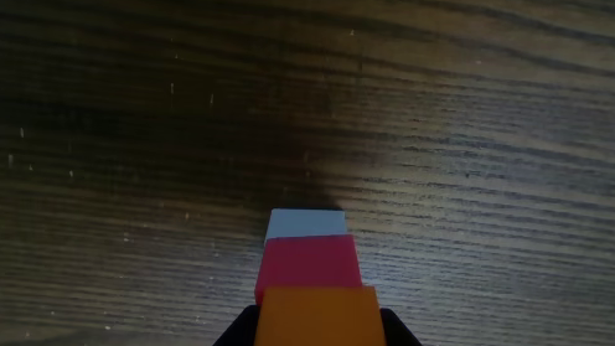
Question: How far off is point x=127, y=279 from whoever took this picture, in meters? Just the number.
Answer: 0.153

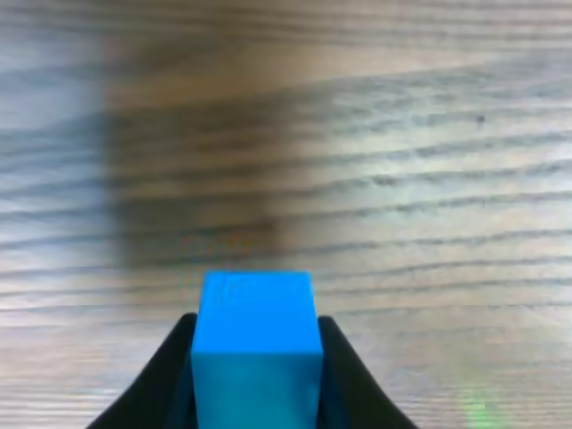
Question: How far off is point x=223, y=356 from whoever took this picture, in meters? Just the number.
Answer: 0.074

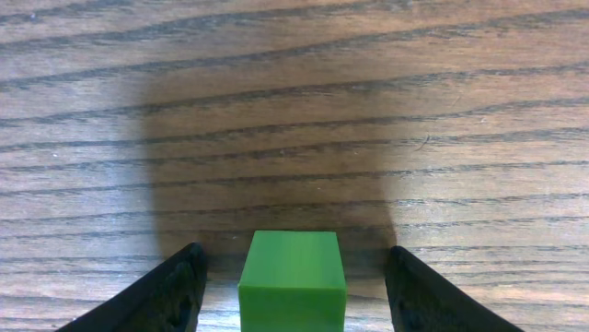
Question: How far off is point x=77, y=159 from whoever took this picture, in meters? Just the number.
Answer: 0.090

